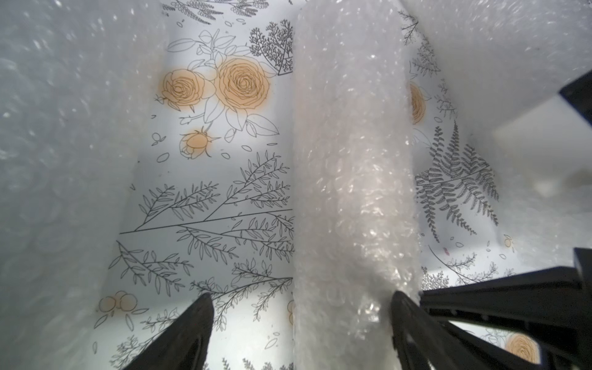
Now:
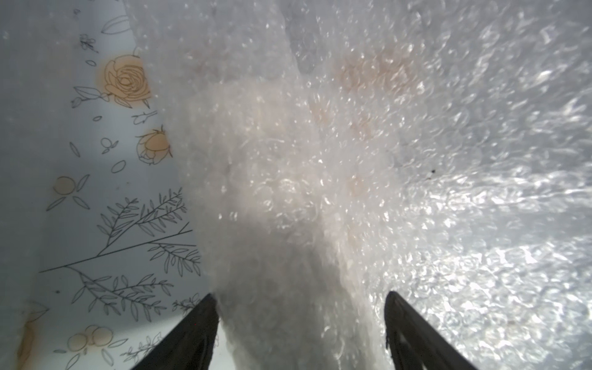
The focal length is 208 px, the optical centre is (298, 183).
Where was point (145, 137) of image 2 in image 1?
[187, 135]
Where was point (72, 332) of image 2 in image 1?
[104, 294]
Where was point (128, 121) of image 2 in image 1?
[176, 122]
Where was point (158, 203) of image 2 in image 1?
[191, 192]
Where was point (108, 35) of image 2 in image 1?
[171, 52]
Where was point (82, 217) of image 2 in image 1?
[128, 196]
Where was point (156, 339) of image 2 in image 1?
[172, 313]
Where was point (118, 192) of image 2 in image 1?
[160, 178]
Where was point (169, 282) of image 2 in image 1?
[190, 263]
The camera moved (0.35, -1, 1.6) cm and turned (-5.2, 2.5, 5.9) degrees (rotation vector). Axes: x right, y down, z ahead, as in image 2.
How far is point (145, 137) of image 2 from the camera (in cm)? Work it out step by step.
Match in image 1: (187, 135)
Lens distortion: small
Without the rotation = (187, 135) rotated by (5.2, -2.5, -5.9) degrees = (167, 126)
Disparity in x = 167 - 145 = 22 px
Pixels from centre = 167 - 298 = -131 px
Depth = (focal length * move right - pixels from centre * move ahead) / disparity = (208 * 0.35 - (-131) * 1.6) / 22 = (72.8 - (-209.6)) / 22 = 282.4 / 22 = 12.8 cm
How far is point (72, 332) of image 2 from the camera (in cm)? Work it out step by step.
Match in image 1: (104, 294)
Lens distortion: small, but non-square pixels can throw off triangulation
Estimated depth ≈ 10.7 cm
